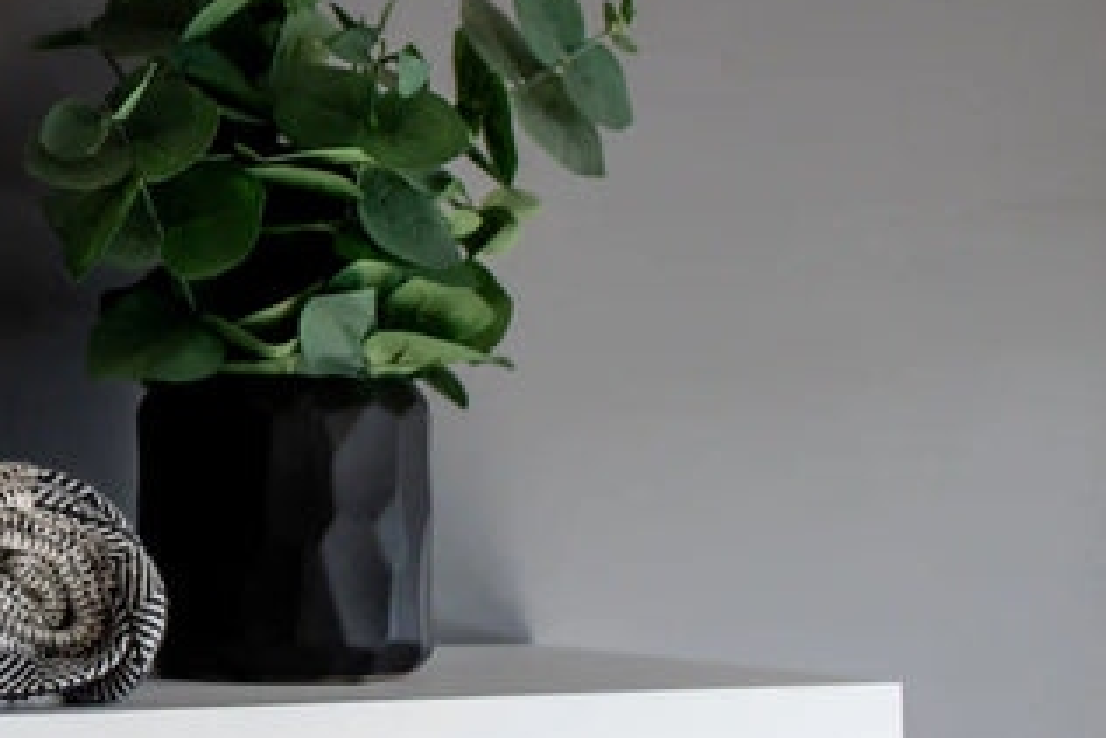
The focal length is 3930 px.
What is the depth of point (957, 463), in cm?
182.0
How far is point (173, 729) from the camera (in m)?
1.375
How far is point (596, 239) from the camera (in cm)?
176.1
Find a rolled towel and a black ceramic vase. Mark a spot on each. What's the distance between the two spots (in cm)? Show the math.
Rolled towel: pixel (8, 603), depth ≈ 140.5 cm
Black ceramic vase: pixel (288, 526), depth ≈ 150.8 cm
Gap across the image ≈ 10.9 cm
Depth gap = 150.8 - 140.5 = 10.3 cm
Straight-line distance = sqrt(gap across the image^2 + depth gap^2) = sqrt(10.9^2 + 10.3^2) = 15.0 cm
